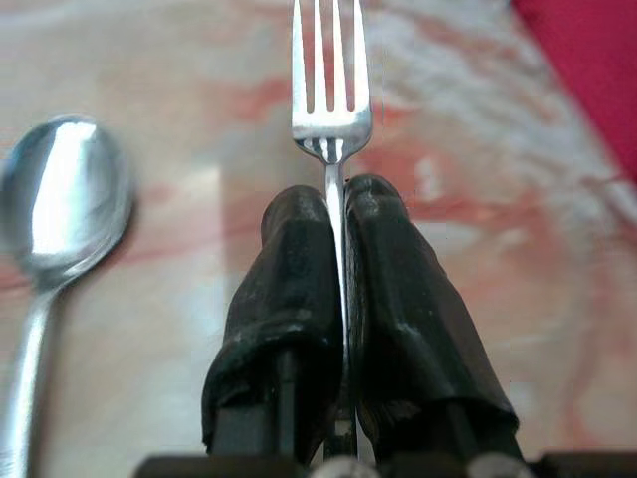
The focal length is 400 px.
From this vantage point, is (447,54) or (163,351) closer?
(163,351)

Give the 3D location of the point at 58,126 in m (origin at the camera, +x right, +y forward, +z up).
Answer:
(-0.088, 0.136, 0.037)

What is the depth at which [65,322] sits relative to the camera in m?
0.112

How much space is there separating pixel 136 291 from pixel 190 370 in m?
0.030

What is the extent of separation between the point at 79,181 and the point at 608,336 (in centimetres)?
19.1

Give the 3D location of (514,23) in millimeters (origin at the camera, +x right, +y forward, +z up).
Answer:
(125, 248, 133)

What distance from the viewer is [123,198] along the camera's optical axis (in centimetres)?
13.6

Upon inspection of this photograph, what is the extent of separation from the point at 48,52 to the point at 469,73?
20.1 centimetres

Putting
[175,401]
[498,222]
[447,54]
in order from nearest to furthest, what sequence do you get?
[175,401] → [498,222] → [447,54]

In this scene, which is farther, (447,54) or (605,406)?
(447,54)

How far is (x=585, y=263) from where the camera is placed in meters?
0.158

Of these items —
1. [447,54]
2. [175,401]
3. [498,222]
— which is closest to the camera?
[175,401]

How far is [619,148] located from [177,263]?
21.6cm

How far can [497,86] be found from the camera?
0.210 meters

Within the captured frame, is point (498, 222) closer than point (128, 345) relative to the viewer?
No

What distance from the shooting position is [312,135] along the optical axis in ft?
0.392

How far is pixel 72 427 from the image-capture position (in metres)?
0.100

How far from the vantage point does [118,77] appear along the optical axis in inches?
6.63

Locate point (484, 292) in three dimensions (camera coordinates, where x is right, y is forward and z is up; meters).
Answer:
(0.061, 0.144, -0.021)

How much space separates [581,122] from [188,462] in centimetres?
23.7

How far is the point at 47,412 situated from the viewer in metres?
0.101

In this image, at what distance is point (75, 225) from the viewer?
124 mm

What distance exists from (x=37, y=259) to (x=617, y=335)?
195mm
